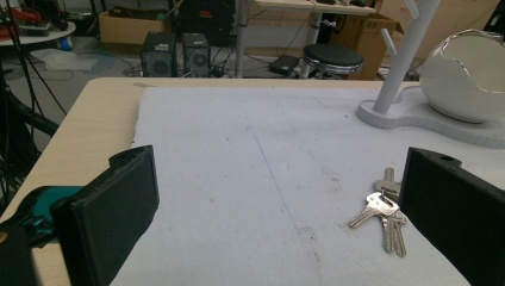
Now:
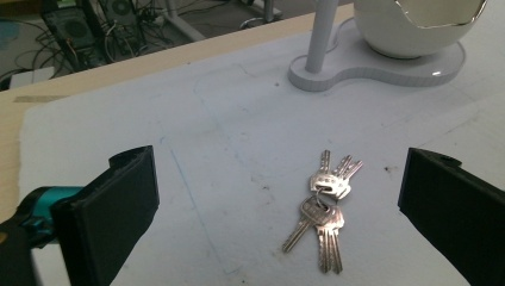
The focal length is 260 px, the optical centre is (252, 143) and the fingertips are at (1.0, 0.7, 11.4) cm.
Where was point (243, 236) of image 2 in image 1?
[313, 206]
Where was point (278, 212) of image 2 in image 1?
[345, 198]
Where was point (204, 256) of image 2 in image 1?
[278, 211]
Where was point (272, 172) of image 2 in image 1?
[340, 170]
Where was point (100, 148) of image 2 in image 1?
[200, 122]
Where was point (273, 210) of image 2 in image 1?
[340, 196]
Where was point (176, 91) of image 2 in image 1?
[262, 101]
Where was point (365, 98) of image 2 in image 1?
[426, 142]
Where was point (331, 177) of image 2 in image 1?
[395, 185]
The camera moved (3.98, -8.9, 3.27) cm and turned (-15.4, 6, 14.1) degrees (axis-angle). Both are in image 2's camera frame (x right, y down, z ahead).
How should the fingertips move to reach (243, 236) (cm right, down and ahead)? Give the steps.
Same point in image 1: (313, 206)
Lens distortion: small
Corrected for the turn = (313, 206) rotated by (15.4, -6, -14.1) degrees = (288, 122)
Disparity in y = 122 - 236 = -114 px
Pixels from centre = 122 - 143 = -21 px
Depth = (focal length * move down - pixels from centre * move ahead) / disparity = (260 * (-8.9) - (-21) * 3.27) / (-114) = (-2314 - (-68.67)) / (-114) = -2245.33 / (-114) = 19.7 cm
Right of the camera = (x - centre x) * depth / focal length = (243 - 252) * 19.7 / 260 = -0.7 cm
Down from the camera = (y - centre y) * depth / focal length = (236 - 143) * 19.7 / 260 = 7.0 cm
Offset = (right, down, depth) - fingertips = (-0.7, 7.0, 19.7) - (1.0, 0.7, 11.4) = (-1.7, 6.3, 8.3) cm
Would the fingertips close on that exact spot? no
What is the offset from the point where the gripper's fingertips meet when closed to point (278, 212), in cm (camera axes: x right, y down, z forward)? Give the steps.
Same point in image 1: (345, 198)
Lens distortion: small
Corrected for the turn = (345, 198) rotated by (15.4, -6, -14.1) degrees = (316, 107)
Disparity in y = 107 - 212 = -105 px
Pixels from centre = 107 - 143 = -36 px
Depth = (focal length * move down - pixels from centre * move ahead) / disparity = (260 * (-8.9) - (-36) * 3.27) / (-105) = (-2314 - (-117.72)) / (-105) = -2196.28 / (-105) = 20.9 cm
Right of the camera = (x - centre x) * depth / focal length = (278 - 252) * 20.9 / 260 = 2.1 cm
Down from the camera = (y - centre y) * depth / focal length = (212 - 143) * 20.9 / 260 = 5.5 cm
Offset = (right, down, depth) - fingertips = (2.1, 5.5, 20.9) - (1.0, 0.7, 11.4) = (1.1, 4.8, 9.5) cm
Would the fingertips close on that exact spot? no
